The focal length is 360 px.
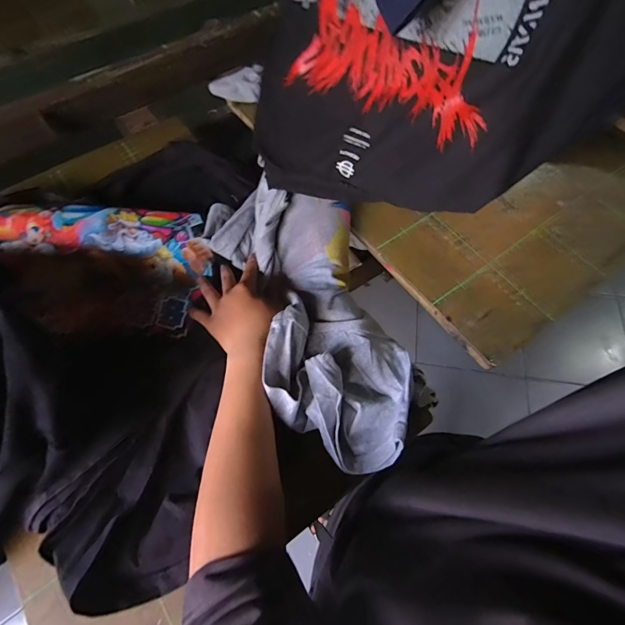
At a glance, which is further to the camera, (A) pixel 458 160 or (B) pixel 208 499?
(A) pixel 458 160

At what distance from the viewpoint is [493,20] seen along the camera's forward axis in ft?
0.912

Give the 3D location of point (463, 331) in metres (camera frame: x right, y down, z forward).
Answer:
(0.174, 0.022, 0.415)

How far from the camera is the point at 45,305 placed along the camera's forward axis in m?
0.432

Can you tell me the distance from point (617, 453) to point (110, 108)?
0.755 meters

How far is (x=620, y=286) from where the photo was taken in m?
1.444

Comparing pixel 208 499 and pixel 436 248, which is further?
pixel 436 248

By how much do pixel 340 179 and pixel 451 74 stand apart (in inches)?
5.80

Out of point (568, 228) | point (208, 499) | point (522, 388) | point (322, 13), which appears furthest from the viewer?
point (522, 388)

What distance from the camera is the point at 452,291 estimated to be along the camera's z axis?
43.9 cm

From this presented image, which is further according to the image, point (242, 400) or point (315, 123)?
point (315, 123)

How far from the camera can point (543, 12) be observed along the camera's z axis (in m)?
0.253

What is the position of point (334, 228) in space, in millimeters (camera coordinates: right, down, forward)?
(28, -104, 445)

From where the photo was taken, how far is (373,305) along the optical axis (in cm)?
130.1

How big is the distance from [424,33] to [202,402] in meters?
0.401

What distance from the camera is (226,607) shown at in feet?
0.756

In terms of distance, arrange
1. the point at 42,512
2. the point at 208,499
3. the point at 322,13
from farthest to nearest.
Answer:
1. the point at 322,13
2. the point at 42,512
3. the point at 208,499

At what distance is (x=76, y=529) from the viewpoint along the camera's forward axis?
1.018 feet

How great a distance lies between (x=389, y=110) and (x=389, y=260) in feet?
0.555

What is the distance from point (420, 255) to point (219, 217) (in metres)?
0.257

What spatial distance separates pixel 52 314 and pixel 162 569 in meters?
0.299

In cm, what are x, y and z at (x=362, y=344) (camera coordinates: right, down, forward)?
(5.3, 3.3, 37.7)

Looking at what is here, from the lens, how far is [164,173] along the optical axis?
19.41 inches
